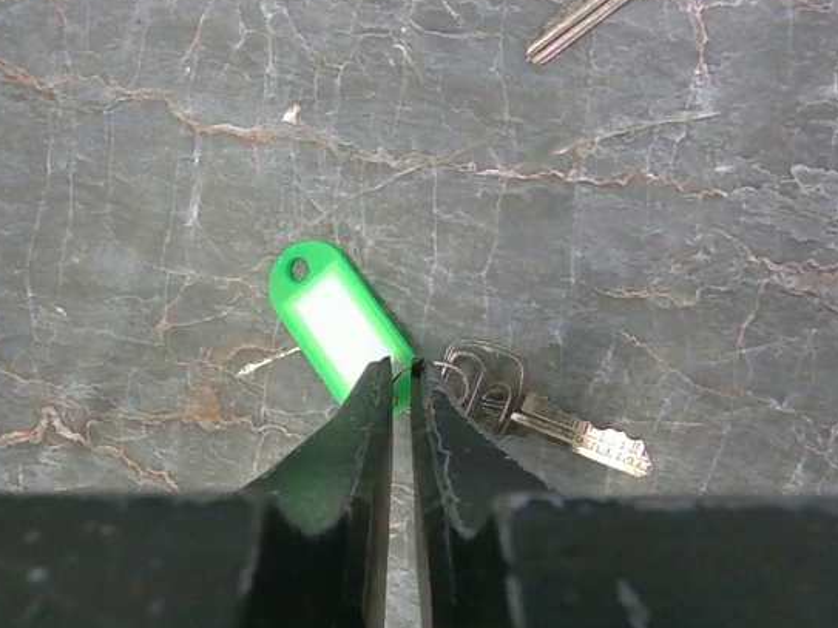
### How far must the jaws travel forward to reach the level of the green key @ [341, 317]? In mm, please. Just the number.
16

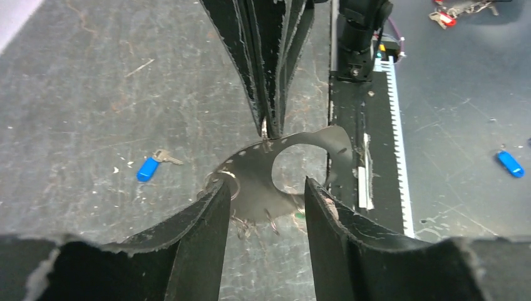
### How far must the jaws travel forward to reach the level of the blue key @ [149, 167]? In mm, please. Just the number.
184

